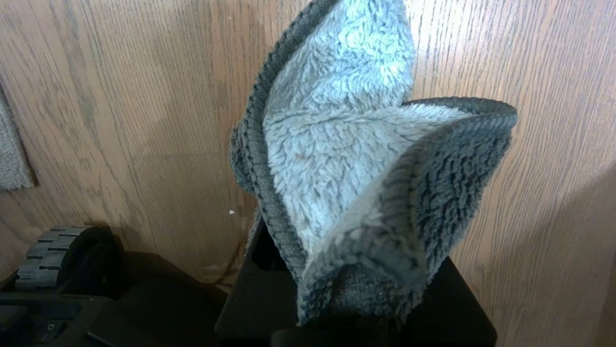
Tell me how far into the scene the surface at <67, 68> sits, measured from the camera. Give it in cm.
42.3
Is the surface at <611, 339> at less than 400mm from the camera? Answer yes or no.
No
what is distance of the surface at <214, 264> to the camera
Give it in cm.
53.6
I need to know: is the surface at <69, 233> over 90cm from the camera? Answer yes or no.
No
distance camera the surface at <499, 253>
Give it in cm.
52.9
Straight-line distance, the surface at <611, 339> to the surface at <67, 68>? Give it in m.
0.979
